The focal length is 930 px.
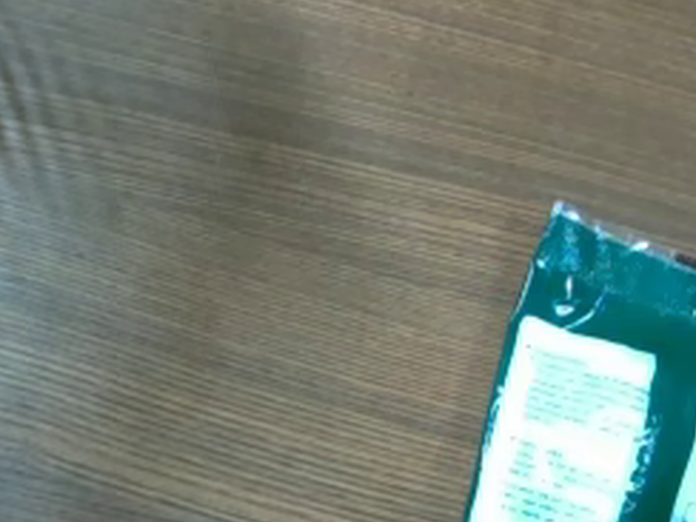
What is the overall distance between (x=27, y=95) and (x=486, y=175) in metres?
0.180

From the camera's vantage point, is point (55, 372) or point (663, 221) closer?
point (55, 372)

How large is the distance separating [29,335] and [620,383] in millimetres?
213

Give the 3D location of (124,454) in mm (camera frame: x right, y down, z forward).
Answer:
(-77, 66, 333)

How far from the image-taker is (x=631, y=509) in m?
0.329

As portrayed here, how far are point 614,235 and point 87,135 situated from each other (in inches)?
8.18

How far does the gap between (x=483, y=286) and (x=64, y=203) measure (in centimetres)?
16.0

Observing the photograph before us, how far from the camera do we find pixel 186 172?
1.164 ft

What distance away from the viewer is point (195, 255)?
1.145ft

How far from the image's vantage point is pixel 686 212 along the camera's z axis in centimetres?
37.1

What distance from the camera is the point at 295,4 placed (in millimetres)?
373

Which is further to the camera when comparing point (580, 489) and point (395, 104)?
point (395, 104)

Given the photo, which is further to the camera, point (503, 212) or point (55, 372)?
point (503, 212)

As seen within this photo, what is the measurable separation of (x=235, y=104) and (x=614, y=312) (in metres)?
0.166

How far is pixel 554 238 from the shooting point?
1.167ft

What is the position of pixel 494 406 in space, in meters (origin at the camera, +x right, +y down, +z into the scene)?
(0.053, 0.052, 0.338)

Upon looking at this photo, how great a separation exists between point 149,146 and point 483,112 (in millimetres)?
133

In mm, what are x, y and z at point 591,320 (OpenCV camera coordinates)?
(91, 22, 346)

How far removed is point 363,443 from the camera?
0.341 m

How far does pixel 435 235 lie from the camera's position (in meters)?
0.359

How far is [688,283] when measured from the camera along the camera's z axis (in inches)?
13.99
